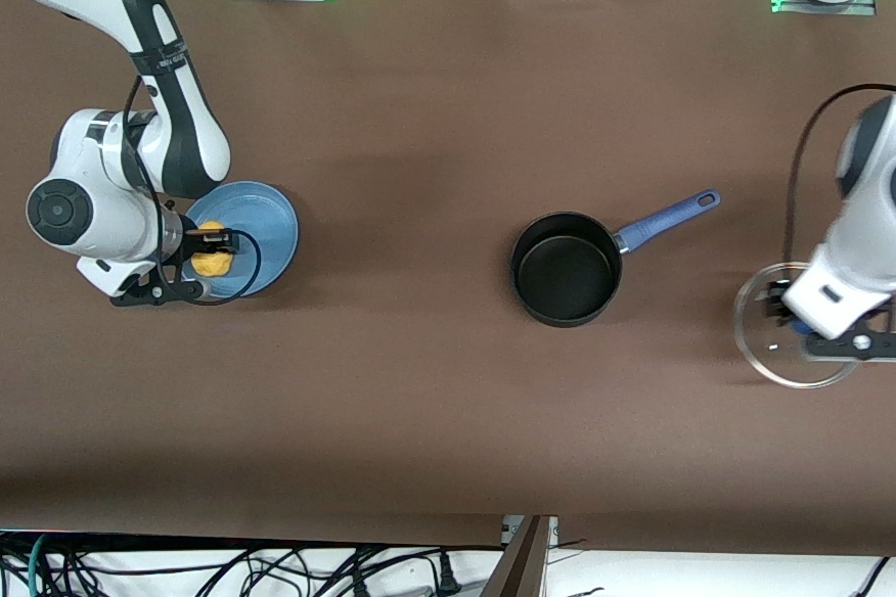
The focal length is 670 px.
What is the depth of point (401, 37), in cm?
122.7
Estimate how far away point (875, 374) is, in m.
1.03
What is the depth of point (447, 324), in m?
1.06
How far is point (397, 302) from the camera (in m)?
1.07
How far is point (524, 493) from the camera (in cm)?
97.5
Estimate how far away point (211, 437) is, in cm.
100.1
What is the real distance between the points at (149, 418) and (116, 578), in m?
0.22
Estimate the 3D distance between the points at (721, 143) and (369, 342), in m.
0.68
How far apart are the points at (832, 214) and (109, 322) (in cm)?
118.9
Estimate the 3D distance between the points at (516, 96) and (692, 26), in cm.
35.8
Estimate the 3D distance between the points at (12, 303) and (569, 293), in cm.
89.4
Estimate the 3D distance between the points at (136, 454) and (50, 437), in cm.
13.6
